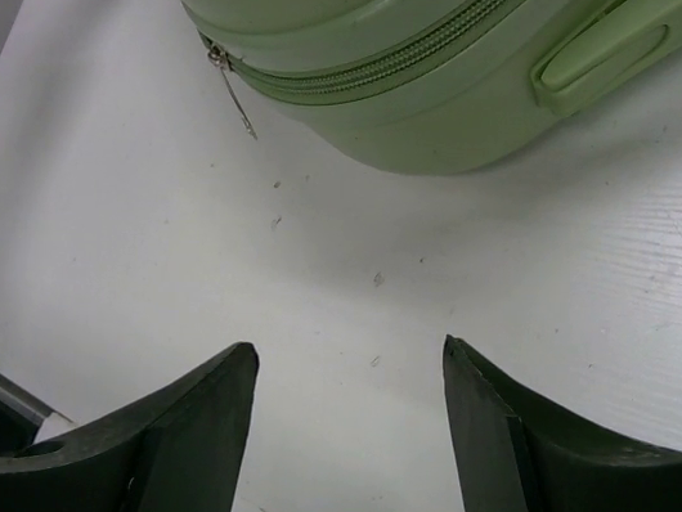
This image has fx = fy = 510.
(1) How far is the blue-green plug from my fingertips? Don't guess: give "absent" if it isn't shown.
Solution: absent
(2) Locate a side handle and estimate the distance from the camera (centimetres). Don't guess: give "absent" if it isn't shown.
Solution: (596, 50), 16.2 cm
